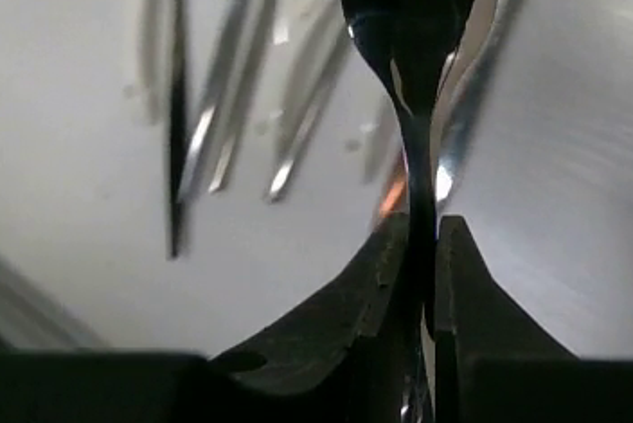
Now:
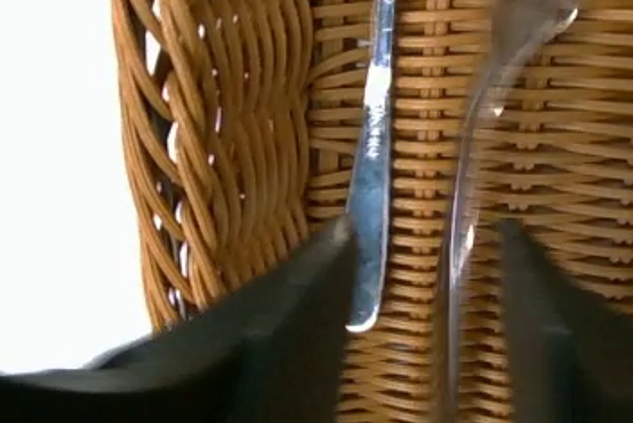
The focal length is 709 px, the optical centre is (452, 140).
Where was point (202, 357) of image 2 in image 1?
on the gripper
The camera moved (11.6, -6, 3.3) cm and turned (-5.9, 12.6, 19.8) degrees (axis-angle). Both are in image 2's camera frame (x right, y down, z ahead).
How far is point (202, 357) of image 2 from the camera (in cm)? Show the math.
In image 1: it moves with the camera, so can't triangulate
Depth by eye ≈ 7.5 cm
